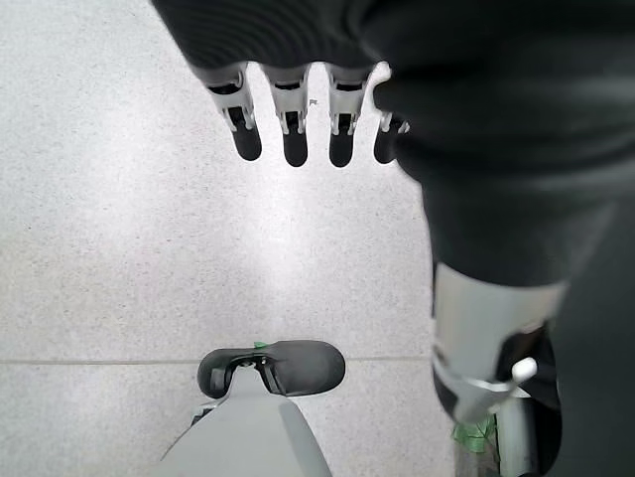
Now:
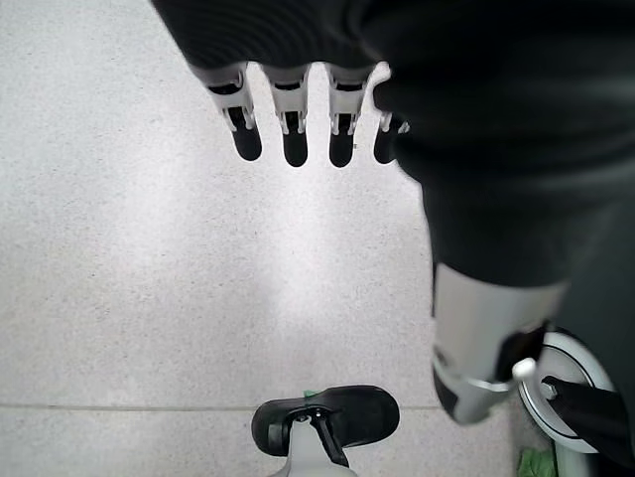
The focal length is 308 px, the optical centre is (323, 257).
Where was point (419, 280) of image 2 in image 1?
[372, 239]
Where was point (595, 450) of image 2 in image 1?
[528, 395]
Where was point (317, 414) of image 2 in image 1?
[263, 362]
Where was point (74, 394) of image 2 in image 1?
[12, 347]
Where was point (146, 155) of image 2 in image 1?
[86, 102]
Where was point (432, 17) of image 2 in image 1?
on the gripper
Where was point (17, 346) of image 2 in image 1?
out of view
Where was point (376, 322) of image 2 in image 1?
[328, 278]
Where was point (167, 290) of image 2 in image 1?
[109, 244]
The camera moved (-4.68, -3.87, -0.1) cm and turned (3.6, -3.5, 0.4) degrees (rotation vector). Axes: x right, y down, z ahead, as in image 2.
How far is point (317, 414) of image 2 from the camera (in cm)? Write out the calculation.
Same point in image 1: (263, 362)
Lens distortion: small
With the camera's turn undone = (263, 362) rotated by (-3.6, 3.5, -0.4) degrees = (282, 383)
Parallax in x = 282 - 317 = -35 px
Pixels from centre = 282 - 323 = -41 px
Depth = (focal length × move right - pixels from centre × move ahead) / parallax = (308 × (-4.68) - (-41) × (-0.1)) / (-35) = (-1441.44 - 4.1) / (-35) = -1445.54 / (-35) = 41.3 cm
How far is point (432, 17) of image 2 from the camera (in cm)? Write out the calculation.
Same point in image 1: it moves with the camera, so can't triangulate
Depth by eye ≈ 4.7 cm
